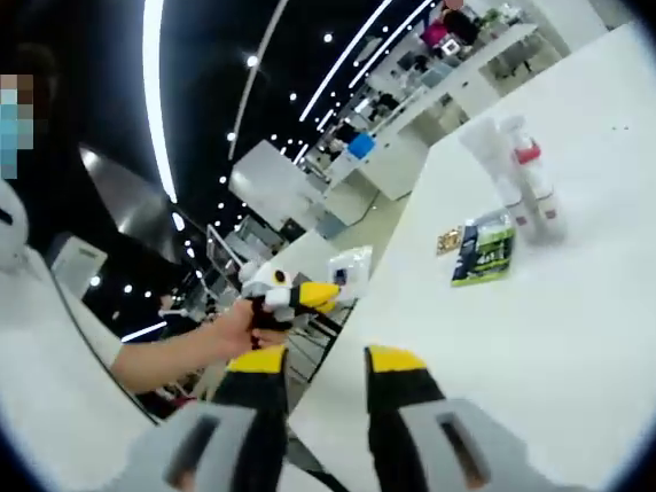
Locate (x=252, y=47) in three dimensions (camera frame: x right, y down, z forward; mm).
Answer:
(-956, -2521, 2166)

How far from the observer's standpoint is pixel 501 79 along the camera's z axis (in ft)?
6.457

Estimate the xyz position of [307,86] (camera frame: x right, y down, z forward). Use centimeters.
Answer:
(-43.7, -347.9, 440.7)

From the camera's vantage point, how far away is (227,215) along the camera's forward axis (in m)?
5.102

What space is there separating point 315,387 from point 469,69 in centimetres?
267.4

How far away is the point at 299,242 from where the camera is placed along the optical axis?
2.137m

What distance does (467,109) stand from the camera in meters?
1.623

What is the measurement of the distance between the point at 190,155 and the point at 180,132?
2.158 ft

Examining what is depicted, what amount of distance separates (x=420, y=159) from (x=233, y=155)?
3.622 meters

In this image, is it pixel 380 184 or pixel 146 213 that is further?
pixel 380 184

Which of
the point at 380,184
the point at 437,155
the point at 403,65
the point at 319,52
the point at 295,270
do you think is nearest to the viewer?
the point at 437,155

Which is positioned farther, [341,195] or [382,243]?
[341,195]

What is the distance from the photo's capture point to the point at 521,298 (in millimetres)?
234

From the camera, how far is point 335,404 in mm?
383

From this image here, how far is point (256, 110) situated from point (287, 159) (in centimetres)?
131.4

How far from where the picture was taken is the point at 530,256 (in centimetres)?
25.5

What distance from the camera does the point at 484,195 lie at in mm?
441

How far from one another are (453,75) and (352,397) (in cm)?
315.4

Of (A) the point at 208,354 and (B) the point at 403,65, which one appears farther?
(B) the point at 403,65

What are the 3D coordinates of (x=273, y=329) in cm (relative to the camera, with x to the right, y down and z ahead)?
(-8.1, 12.5, 33.8)

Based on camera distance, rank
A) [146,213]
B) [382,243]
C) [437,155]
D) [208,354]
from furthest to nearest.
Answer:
[382,243] → [437,155] → [146,213] → [208,354]

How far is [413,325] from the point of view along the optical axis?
387 mm

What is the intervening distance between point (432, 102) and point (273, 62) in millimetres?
2571
